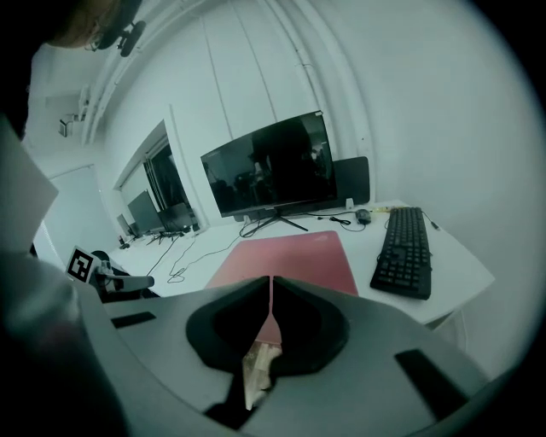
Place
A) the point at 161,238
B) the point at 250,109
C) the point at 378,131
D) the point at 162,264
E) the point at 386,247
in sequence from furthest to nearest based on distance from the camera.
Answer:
the point at 161,238 → the point at 250,109 → the point at 162,264 → the point at 378,131 → the point at 386,247

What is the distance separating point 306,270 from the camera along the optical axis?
35.3 centimetres

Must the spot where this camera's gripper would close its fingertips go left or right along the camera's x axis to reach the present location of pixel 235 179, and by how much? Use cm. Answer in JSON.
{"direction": "left", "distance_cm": 17.1}

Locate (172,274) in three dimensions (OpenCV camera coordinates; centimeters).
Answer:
(-45.7, 27.9, 48.6)

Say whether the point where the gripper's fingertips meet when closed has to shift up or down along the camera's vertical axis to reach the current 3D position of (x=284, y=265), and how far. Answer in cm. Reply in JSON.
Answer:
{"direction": "down", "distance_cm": 11.0}

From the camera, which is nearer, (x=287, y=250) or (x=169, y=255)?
(x=287, y=250)

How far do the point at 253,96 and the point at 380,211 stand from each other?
0.939m

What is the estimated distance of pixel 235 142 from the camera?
53.9cm

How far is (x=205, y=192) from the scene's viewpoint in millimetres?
957

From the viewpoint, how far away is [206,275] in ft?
1.444

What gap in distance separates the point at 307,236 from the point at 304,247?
0.071 meters

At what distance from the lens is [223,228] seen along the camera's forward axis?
0.874 meters

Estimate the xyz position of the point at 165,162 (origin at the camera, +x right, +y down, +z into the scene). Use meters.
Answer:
(-1.306, -0.643, 1.271)

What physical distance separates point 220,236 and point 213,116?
810 millimetres

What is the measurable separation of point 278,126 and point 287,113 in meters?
0.277

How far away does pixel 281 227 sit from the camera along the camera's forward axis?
0.645 meters

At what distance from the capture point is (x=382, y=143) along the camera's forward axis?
1.718 ft

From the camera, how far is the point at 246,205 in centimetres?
65.6

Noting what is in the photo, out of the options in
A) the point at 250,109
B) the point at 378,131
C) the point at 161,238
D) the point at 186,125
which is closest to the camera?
the point at 378,131

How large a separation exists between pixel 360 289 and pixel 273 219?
537 mm

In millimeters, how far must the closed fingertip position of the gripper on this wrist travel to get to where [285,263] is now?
319

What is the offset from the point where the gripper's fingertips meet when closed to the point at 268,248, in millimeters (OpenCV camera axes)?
(-4, 83, 399)

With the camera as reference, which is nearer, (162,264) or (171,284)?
(171,284)

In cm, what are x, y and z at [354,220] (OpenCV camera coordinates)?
(36.5, 2.6, 50.8)

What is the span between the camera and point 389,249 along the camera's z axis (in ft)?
0.916

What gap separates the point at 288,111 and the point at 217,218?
36.12 inches
